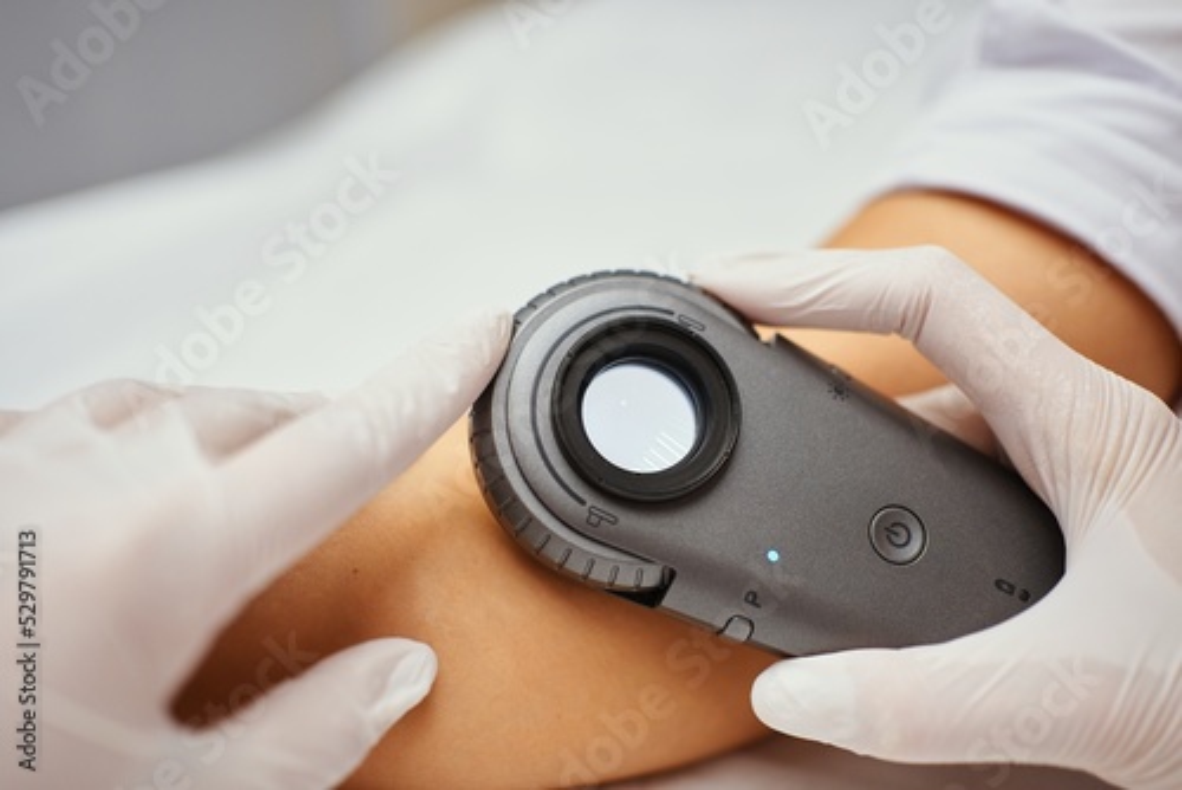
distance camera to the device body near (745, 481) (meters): 0.309
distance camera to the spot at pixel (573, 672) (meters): 0.320
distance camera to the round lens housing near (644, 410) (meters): 0.315
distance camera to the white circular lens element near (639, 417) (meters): 0.314
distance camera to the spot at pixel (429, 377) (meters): 0.308
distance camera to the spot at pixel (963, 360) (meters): 0.335
